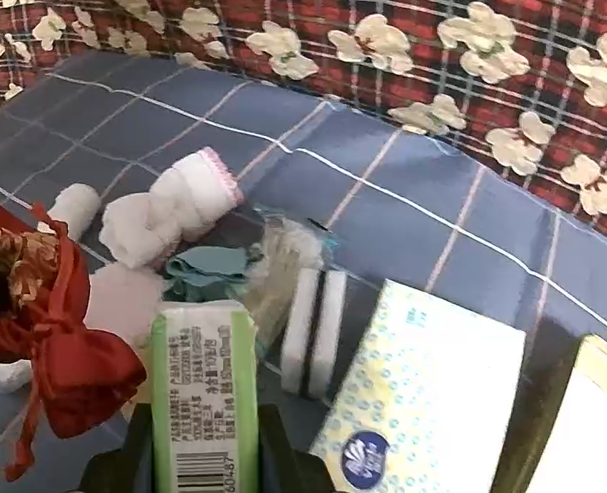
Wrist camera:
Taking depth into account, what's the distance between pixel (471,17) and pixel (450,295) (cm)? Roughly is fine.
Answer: 22 centimetres.
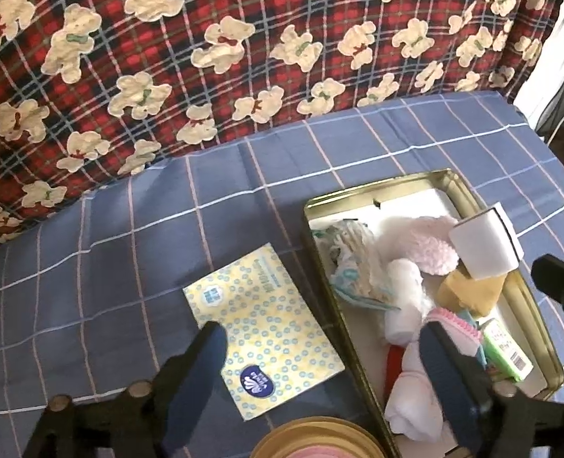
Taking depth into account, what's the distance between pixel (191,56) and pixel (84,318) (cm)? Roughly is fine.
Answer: 32 centimetres.
